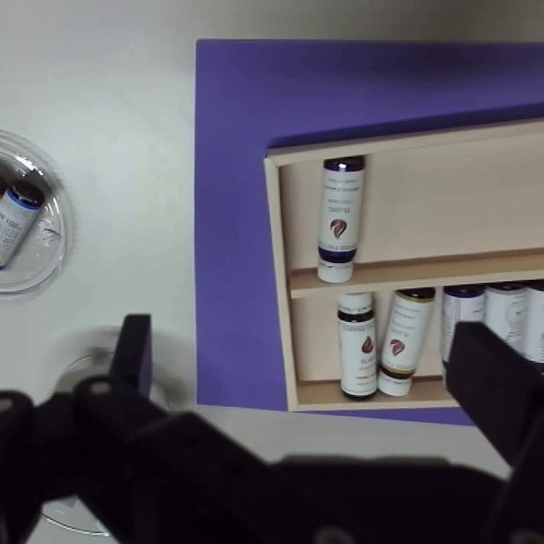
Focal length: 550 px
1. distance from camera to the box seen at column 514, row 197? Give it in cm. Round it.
34 cm
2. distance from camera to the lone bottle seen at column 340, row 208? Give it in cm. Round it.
33 cm
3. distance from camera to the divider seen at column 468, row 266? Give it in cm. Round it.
35 cm
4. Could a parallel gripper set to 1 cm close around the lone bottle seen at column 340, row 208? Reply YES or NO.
NO
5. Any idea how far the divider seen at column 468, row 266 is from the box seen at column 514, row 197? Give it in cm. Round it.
5 cm
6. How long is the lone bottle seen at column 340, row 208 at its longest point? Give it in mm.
79 mm
